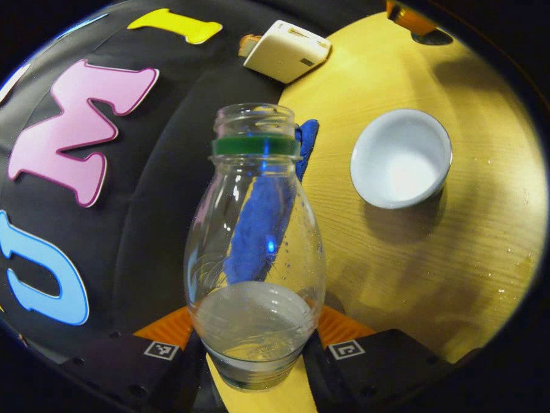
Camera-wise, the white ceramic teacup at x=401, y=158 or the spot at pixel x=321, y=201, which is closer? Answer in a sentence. When the white ceramic teacup at x=401, y=158 and the spot at pixel x=321, y=201 are compared by distance to the camera, the closer is the white ceramic teacup at x=401, y=158.
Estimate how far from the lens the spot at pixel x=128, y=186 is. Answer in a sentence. From the viewpoint of this photo, the spot at pixel x=128, y=186 is 30 centimeters away.
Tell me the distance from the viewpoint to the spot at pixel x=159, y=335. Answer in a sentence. The spot at pixel x=159, y=335 appears at a camera distance of 6 centimeters.
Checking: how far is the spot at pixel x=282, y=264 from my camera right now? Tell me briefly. The depth of the spot at pixel x=282, y=264 is 7 centimeters.
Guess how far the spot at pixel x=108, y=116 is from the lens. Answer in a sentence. From the viewpoint of this photo, the spot at pixel x=108, y=116 is 24 centimeters away.
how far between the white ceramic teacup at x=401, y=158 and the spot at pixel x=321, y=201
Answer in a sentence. Measured point to point, the white ceramic teacup at x=401, y=158 and the spot at pixel x=321, y=201 are 11 centimeters apart.
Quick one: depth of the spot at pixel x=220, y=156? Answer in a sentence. Relative to the camera, the spot at pixel x=220, y=156 sits at a depth of 7 centimeters.
